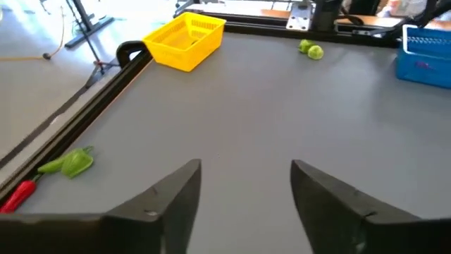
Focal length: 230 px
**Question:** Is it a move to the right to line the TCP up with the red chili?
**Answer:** No

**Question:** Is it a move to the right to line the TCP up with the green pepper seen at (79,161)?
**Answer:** No

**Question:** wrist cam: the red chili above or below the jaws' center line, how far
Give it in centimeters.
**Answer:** Down: 11.0cm

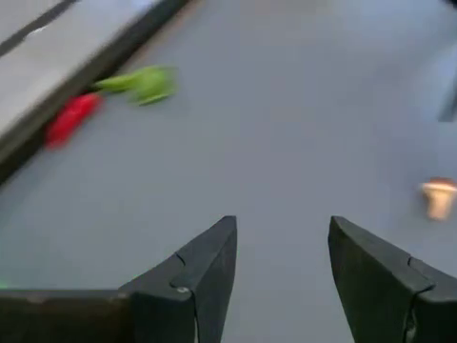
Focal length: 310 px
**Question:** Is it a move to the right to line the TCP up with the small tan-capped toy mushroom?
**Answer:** Yes

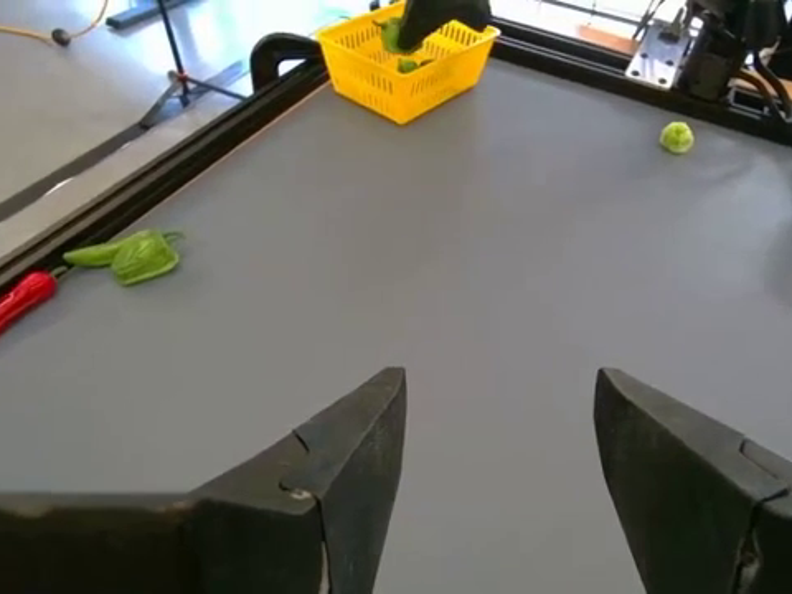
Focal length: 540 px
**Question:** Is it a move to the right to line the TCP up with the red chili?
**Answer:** No

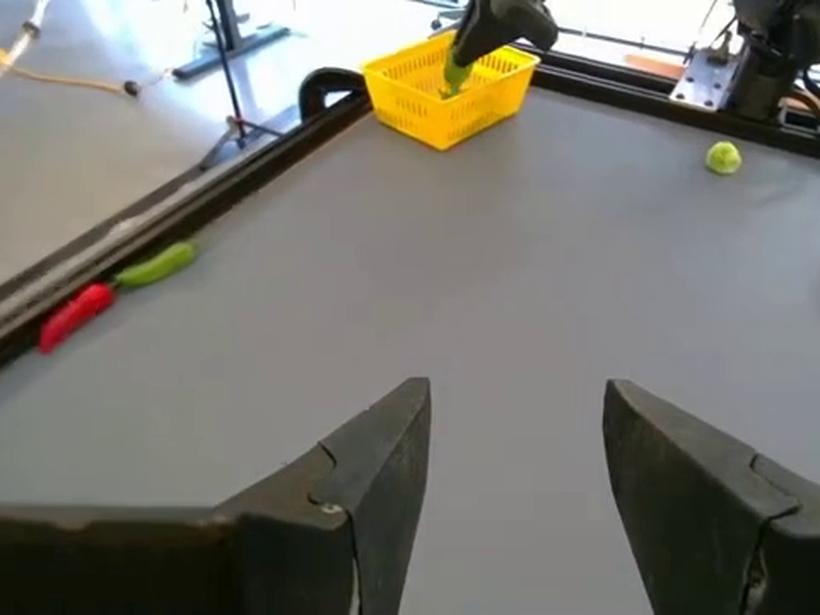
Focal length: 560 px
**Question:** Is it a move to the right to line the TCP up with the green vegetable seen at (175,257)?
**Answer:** No

